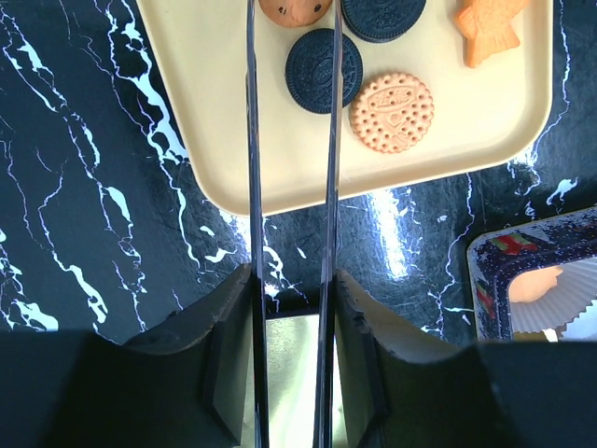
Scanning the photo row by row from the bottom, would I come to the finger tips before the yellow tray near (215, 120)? yes
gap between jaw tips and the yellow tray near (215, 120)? 12.9 cm
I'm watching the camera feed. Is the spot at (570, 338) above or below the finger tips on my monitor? below
